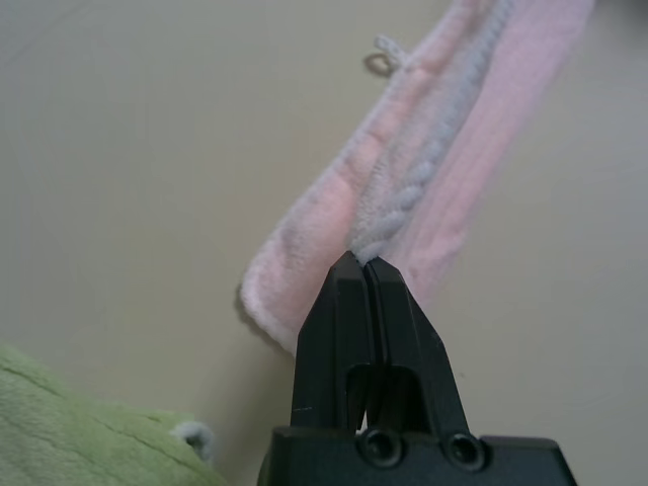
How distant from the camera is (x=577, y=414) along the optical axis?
7.68 inches

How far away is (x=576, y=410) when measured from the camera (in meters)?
0.196

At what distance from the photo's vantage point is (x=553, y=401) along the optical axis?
0.650ft

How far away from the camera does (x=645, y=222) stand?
243 mm

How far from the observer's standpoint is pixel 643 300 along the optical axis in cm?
22.1

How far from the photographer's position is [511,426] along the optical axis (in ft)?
0.635

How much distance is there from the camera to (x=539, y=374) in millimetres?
204

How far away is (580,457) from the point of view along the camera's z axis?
0.612 feet
